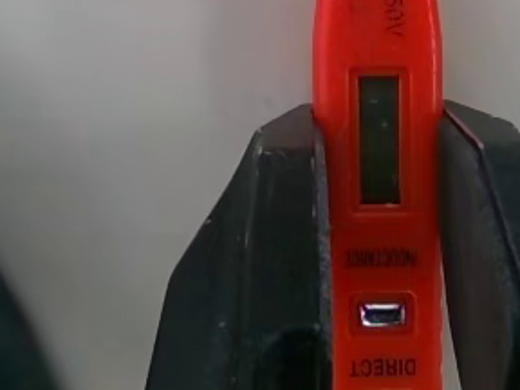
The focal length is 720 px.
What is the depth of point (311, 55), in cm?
9.1
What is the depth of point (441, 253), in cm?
9.1
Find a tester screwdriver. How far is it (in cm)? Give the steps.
Position in the image: (374, 17)
Edges: (312, 59), (441, 58)
Span in the image = √((441 − 312)² + (59 − 58)²) = 129 px
Actual span ≈ 1.6 cm
Distance = focal length × actual span / span in the image = 720 × 1.6 / 129 = 8.9 cm
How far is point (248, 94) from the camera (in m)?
0.100
